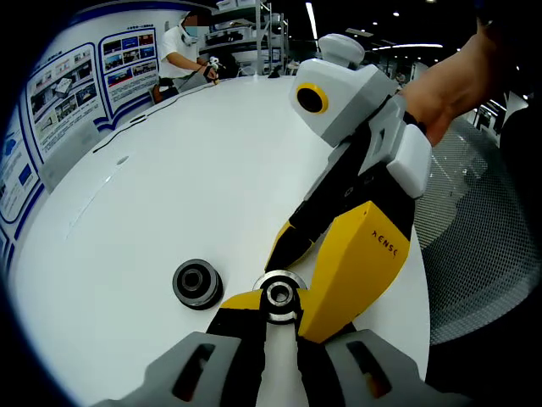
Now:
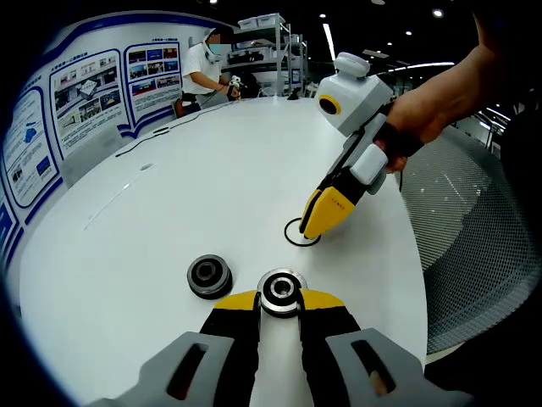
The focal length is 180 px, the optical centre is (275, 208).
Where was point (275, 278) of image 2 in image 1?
[271, 283]
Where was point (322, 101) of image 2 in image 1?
moved
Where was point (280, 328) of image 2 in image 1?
[278, 335]
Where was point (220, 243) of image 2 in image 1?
[205, 244]
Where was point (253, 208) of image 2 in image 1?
[238, 200]
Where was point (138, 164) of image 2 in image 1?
[116, 158]
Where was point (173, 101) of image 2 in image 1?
[150, 87]
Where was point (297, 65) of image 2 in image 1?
[278, 44]
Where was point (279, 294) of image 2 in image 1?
[276, 302]
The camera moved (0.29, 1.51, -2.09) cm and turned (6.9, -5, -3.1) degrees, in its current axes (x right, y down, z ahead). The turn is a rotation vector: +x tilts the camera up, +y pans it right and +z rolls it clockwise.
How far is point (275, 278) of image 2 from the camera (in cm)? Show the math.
Match in image 1: (271, 283)
Lens distortion: small
Corrected for the turn = (271, 283) rotated by (-6.9, 5, 3.1) degrees = (282, 310)
Parallax in y = 310 - 278 = 32 px
Pixels from centre = 310 - 208 = 102 px
Depth = (focal length * move down - pixels from centre * move ahead) / parallax = (180 * 1.51 - 102 * (-2.09)) / 32 = (271.8 - (-213.18)) / 32 = 484.98 / 32 = 15.2 cm
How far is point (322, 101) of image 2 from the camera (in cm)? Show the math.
Match in image 1: it moved, so can't triangulate
Depth ≈ 16.4 cm
